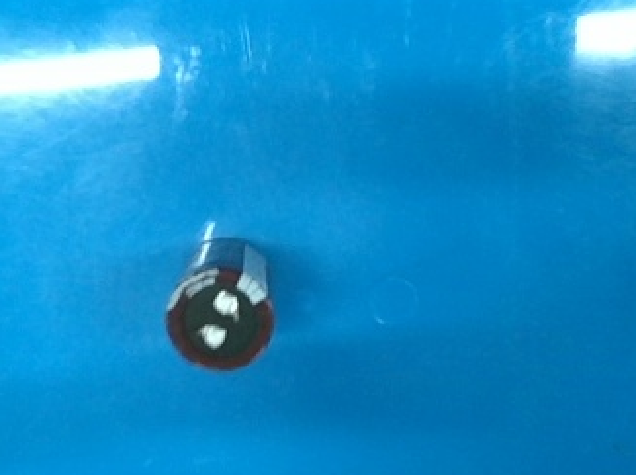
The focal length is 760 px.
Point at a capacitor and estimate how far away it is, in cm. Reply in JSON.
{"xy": [220, 313], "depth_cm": 20.7}
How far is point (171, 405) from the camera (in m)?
0.265
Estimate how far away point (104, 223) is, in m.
0.253
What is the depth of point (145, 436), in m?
0.268
